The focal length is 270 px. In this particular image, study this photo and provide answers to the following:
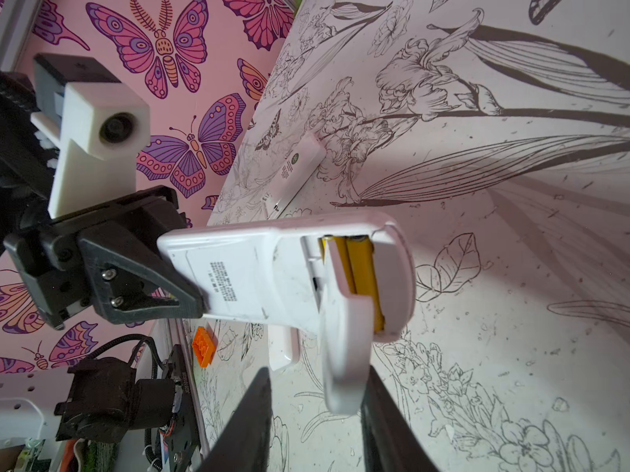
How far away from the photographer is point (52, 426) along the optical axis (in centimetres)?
31.8

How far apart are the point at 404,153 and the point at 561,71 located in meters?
0.111

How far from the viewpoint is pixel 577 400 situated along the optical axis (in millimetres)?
127

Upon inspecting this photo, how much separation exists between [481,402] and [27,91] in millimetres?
330

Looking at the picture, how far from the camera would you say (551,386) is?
0.134m

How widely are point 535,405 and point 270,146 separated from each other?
0.456m

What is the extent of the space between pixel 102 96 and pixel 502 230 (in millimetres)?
237

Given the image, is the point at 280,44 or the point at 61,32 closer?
the point at 61,32

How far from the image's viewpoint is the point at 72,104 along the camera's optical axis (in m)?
0.127

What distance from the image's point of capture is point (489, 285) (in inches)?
6.52

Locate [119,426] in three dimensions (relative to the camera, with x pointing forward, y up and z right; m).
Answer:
(0.356, -0.235, -0.258)

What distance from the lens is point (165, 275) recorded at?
6.12 inches

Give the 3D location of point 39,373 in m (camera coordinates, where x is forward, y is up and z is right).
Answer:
(0.340, -0.163, -0.350)

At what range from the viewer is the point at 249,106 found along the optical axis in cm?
65.8

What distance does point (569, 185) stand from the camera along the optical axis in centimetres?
15.0

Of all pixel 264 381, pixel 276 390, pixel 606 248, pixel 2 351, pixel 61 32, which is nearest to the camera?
pixel 264 381

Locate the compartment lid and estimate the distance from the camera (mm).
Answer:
[341,359], 79 mm

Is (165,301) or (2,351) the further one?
(2,351)
